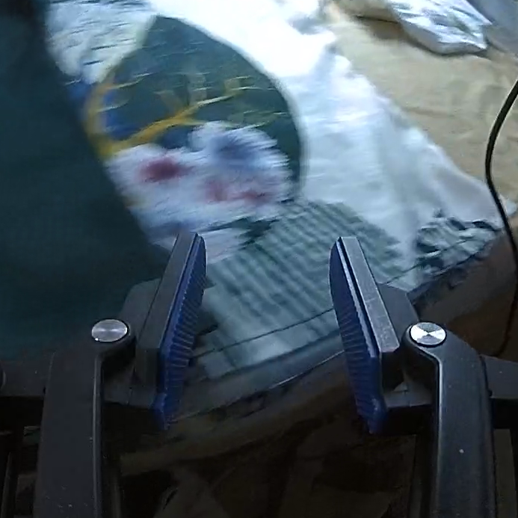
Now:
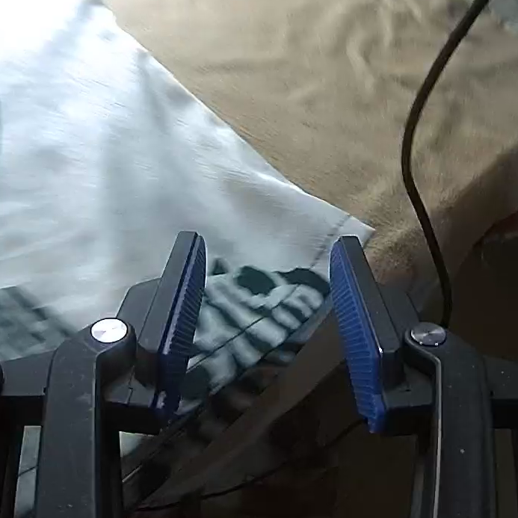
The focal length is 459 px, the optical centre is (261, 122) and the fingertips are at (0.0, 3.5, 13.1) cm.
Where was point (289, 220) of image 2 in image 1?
[475, 196]
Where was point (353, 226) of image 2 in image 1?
[507, 204]
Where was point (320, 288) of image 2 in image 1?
[493, 231]
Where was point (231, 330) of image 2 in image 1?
[452, 242]
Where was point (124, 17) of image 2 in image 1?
[354, 64]
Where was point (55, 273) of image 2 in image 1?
[360, 200]
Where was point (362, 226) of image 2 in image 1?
[508, 209]
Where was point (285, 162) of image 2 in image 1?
[465, 169]
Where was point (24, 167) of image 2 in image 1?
[324, 142]
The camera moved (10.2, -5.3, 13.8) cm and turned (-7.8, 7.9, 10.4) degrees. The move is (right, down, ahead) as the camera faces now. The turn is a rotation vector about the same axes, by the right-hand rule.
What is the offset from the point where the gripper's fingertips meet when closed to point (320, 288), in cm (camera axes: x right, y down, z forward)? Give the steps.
In image 1: (493, 231)
Lens distortion: significant, but it mostly cancels in the depth
With the camera's turn undone = (493, 231) rotated by (7.8, -7.9, -10.4) degrees = (424, 128)
Disparity in y = 128 − 288 = -160 px
Pixels from centre = 128 − 122 = 6 px
Depth = (focal length × move down − pixels from centre × move ahead) / disparity = (459 × (-5.3) − 6 × 13.8) / (-160) = (-2432.7 − 82.8) / (-160) = -2515.5 / (-160) = 15.7 cm
Right of the camera ≈ 2.1 cm
Down from the camera ≈ 6.0 cm
From the fingertips = (right, down, depth) − fingertips = (2.1, 6.0, 15.7) − (0.0, 3.5, 13.1) = (2.1, 2.5, 2.6) cm
If I closed now, would that point be between the fingertips? no
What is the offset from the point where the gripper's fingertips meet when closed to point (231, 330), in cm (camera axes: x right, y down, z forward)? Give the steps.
In image 1: (452, 242)
Lens distortion: significant, but it mostly cancels in the depth
With the camera's turn undone = (452, 242) rotated by (7.8, -7.9, -10.4) degrees = (390, 145)
Disparity in y = 145 − 330 = -185 px
Pixels from centre = 145 − 122 = 23 px
Depth = (focal length × move down − pixels from centre × move ahead) / disparity = (459 × (-5.3) − 23 × 13.8) / (-185) = (-2432.7 − 317.4) / (-185) = -2750.1 / (-185) = 14.9 cm
Right of the camera ≈ -1.1 cm
Down from the camera ≈ 7.3 cm
From the fingertips = (right, down, depth) − fingertips = (-1.1, 7.3, 14.9) − (0.0, 3.5, 13.1) = (-1.1, 3.8, 1.8) cm
If I closed now, would that point be between the fingertips? no
